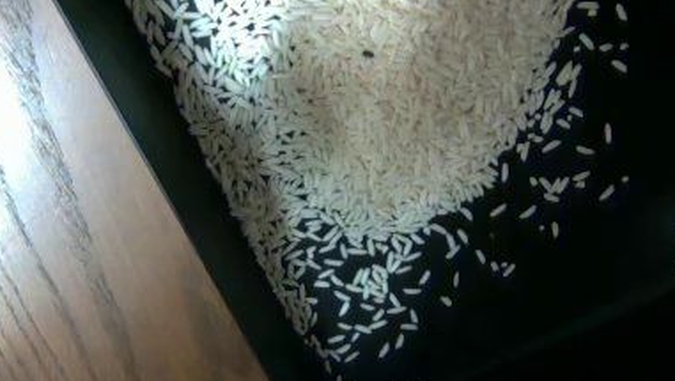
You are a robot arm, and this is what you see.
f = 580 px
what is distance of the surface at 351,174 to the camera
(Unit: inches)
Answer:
7.7in
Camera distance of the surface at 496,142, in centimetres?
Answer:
20.3cm
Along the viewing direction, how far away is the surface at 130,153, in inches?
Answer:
7.1in
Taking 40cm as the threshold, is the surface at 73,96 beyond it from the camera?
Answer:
nope
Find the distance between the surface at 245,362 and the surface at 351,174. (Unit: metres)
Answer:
0.083m
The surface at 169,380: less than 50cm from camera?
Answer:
yep
